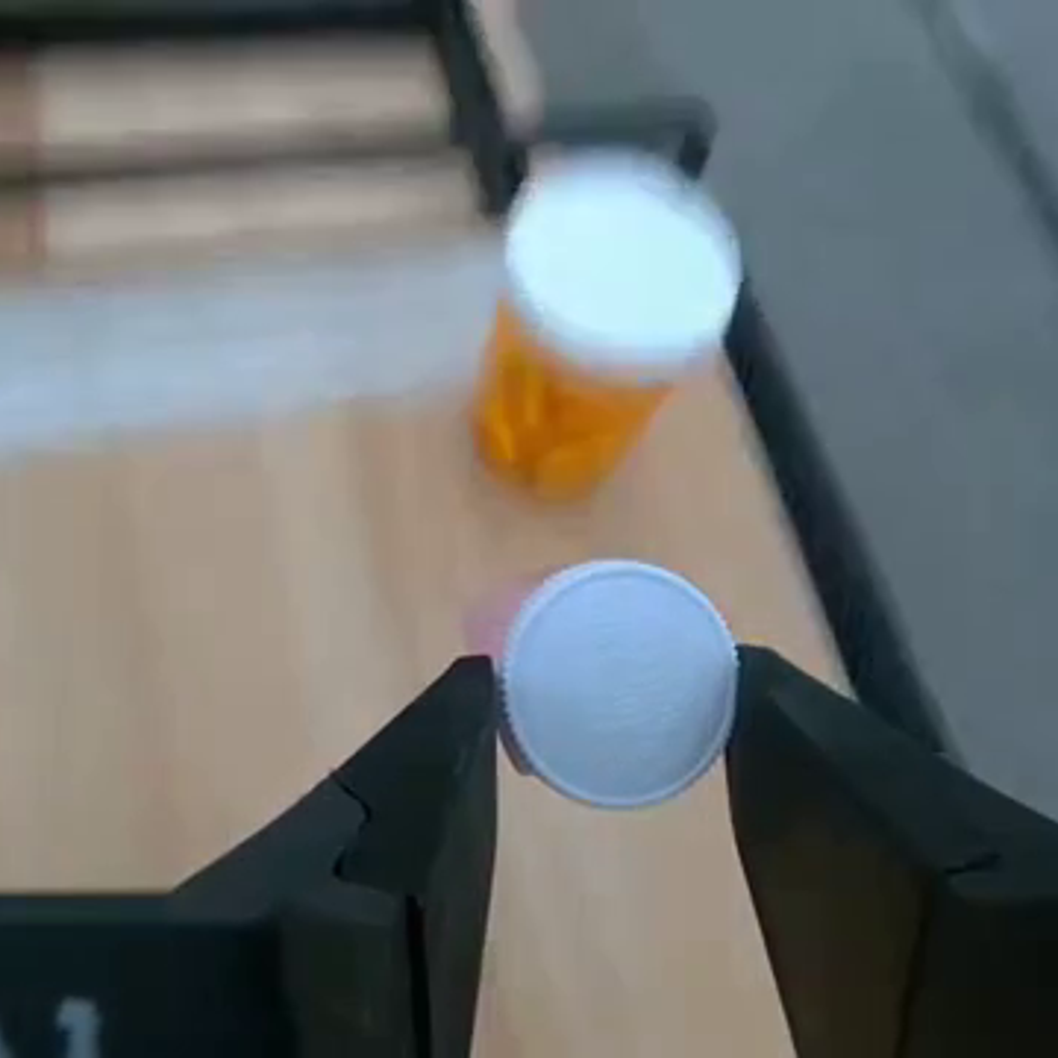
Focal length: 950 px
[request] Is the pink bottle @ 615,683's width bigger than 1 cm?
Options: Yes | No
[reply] Yes
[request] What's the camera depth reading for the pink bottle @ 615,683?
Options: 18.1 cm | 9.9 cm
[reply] 9.9 cm
